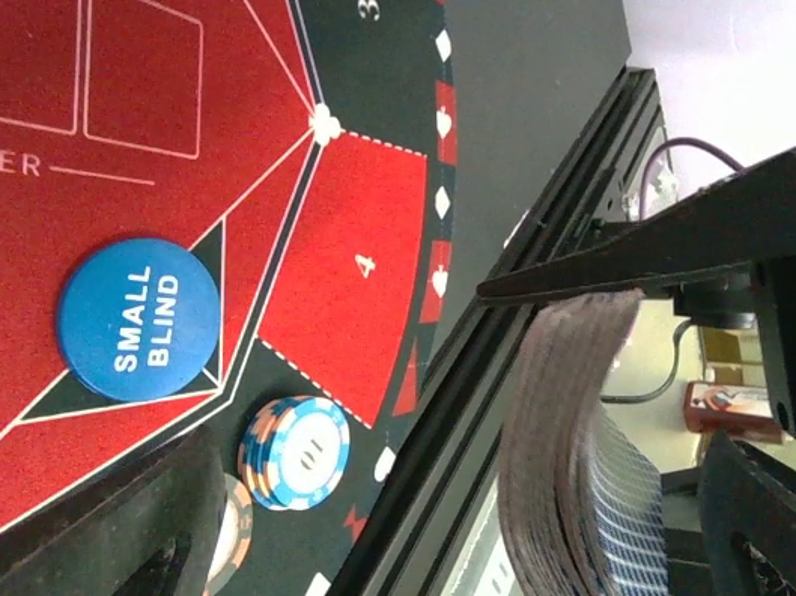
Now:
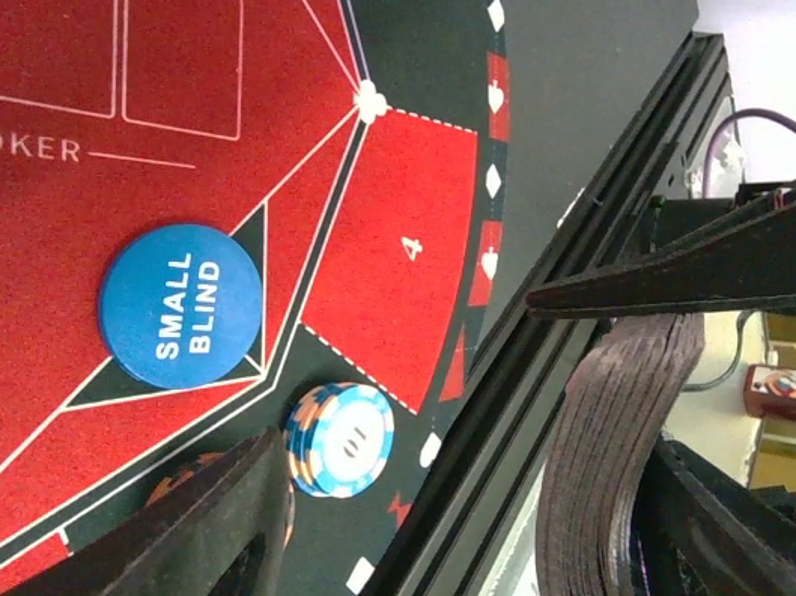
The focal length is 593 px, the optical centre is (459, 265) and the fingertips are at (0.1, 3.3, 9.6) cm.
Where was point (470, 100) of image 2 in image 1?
[419, 125]
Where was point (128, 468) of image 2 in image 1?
[82, 483]
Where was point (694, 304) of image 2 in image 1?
[629, 282]
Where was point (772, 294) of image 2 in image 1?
[698, 268]
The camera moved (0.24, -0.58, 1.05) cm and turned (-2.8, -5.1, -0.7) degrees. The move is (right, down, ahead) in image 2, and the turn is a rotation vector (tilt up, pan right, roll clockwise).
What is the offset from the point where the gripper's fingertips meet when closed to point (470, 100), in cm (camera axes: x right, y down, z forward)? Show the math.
In image 1: (419, 125)
Lens distortion: small
Corrected for the turn = (419, 125) rotated by (2.8, 5.1, 0.7) degrees = (474, 94)
Shift in y = 94 - 100 = -6 px, too small to triangulate
Depth ≈ 28.2 cm
Right of the camera = (x - centre x) · depth / focal length = (470 - 459) · 28.2 / 593 = 0.5 cm
Down from the camera = (y - centre y) · depth / focal length = (100 - 265) · 28.2 / 593 = -7.8 cm
From the fingertips = (right, down, depth) - fingertips = (0.5, -7.8, 28.2) - (0.1, 3.3, 9.6) = (0.4, -11.1, 18.6) cm
Would closing now pinch that exact spot? no
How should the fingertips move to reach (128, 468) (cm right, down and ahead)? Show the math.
In image 1: (82, 483)
Lens distortion: small
Corrected for the turn = (82, 483) rotated by (2.8, 5.1, 0.7) degrees = (155, 437)
Shift in y = 437 - 468 = -31 px
Pixels from centre = 437 - 265 = 172 px
Depth = (focal length · move down - pixels from centre · move ahead) / shift = (593 · (-0.58) - 172 · 1.05) / (-31) = (-343.94 - 180.6) / (-31) = -524.54 / (-31) = 16.9 cm
Right of the camera ≈ -9.6 cm
Down from the camera ≈ 5.9 cm
From the fingertips = (right, down, depth) - fingertips = (-9.6, 5.9, 16.9) - (0.1, 3.3, 9.6) = (-9.7, 2.6, 7.3) cm
Would closing now pinch that exact spot? no
